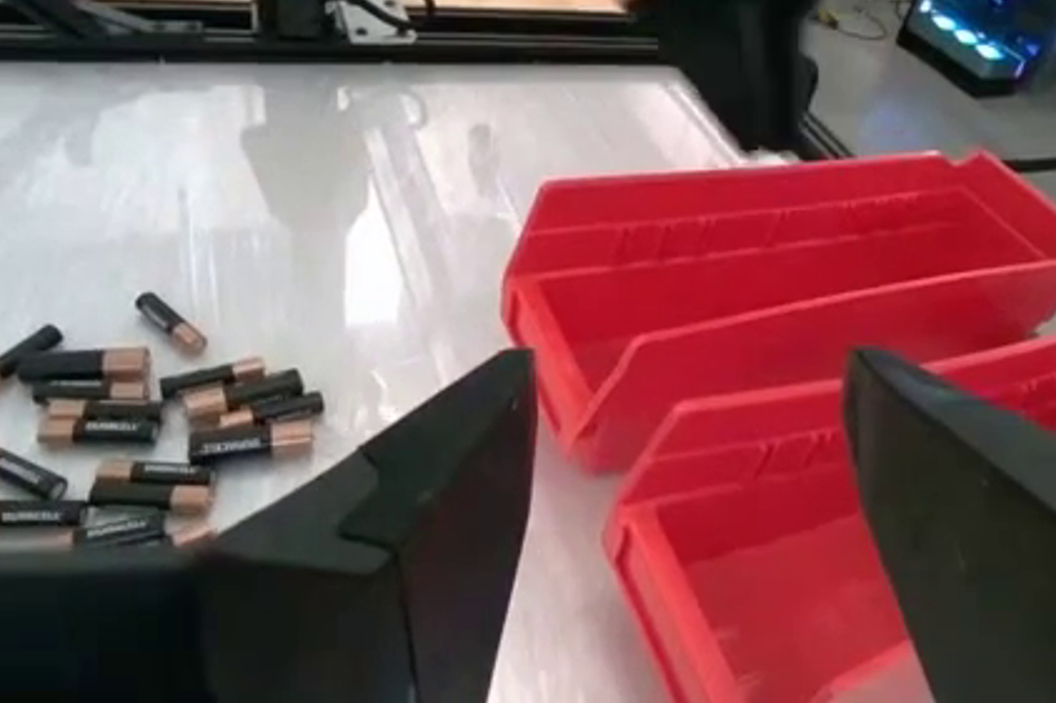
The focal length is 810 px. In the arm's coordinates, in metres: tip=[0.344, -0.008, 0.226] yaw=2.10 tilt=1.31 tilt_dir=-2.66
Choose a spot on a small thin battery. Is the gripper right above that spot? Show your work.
Small thin battery: at (153, 308)
Where the gripper would land: below the picture
Error right in the picture ≈ -0.203 m
Error up in the picture ≈ 0.222 m
Picture right, in the arm's axes = (cos(yaw), sin(yaw)) = (cos(2.10), sin(2.10)) = (-0.505, 0.863)
Picture up, in the arm's axes = (-sin(yaw), cos(yaw)) = (-0.863, -0.505)
Move = error right * picture right + error up * picture up = -0.203 * (-0.505, 0.863) + 0.222 * (-0.863, -0.505) = (-0.089, -0.287) m
New position = tip + move = (0.344, -0.008) + (-0.089, -0.287) = (0.255, -0.295) m
Distance to move = sqrt((-0.089)^2 + (-0.287)^2) = 0.300 m
Lined up (within 0.02 m)? 0.300 >= 0.02, so no
